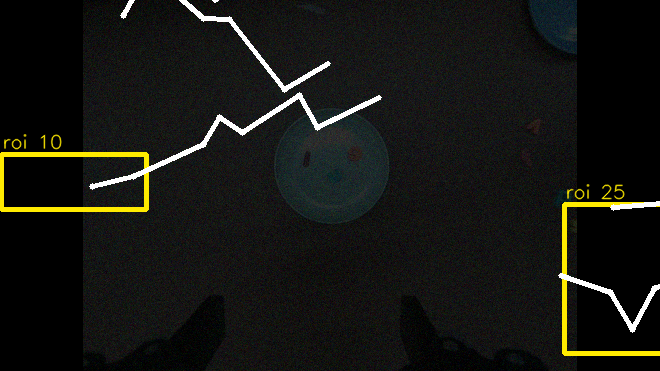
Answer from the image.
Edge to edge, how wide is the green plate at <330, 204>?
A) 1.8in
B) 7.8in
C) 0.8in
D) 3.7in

B) 7.8in

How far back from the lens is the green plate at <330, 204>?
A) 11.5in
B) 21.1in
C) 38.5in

B) 21.1in

